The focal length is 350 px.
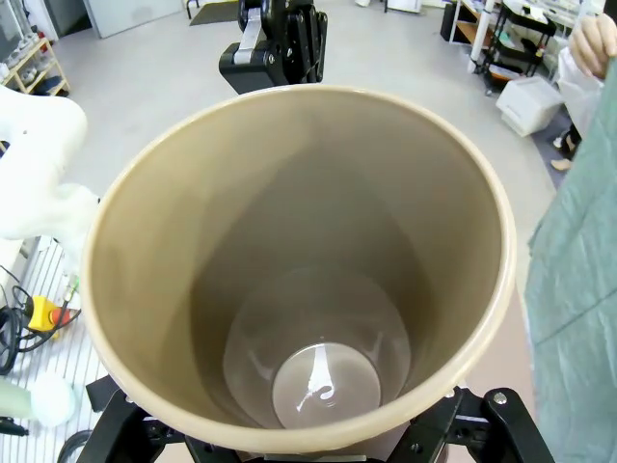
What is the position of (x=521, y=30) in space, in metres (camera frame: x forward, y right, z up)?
(1.947, 1.553, 1.560)

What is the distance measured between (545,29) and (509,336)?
227.1 centimetres

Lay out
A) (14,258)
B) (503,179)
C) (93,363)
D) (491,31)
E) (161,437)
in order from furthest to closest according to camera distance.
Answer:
(491,31), (503,179), (14,258), (93,363), (161,437)

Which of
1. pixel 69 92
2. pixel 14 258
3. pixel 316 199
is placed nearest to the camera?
pixel 316 199

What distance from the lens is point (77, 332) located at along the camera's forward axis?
2.049 ft

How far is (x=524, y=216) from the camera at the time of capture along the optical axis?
1631 mm

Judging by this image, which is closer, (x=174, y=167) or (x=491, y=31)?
(x=174, y=167)

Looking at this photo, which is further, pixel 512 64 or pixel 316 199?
pixel 512 64

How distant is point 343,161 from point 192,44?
10.574 ft

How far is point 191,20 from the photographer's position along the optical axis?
294.8cm

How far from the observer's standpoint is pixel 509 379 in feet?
1.402

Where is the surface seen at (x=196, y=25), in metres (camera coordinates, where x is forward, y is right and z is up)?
(2.870, -1.150, 2.108)

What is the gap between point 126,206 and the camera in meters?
0.097

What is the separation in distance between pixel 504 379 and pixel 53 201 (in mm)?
728

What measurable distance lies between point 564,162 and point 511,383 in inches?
78.77

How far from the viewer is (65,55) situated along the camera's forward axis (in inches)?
115.31

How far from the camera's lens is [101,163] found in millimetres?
1928

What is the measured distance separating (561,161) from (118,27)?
4373 millimetres

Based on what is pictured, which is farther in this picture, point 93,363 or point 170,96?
point 170,96

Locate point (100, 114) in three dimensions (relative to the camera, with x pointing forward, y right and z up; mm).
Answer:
(2202, -1611, 951)

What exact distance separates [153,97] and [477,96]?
7.700 ft

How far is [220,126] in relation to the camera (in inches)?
4.54

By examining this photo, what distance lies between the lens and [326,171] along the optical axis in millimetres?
131
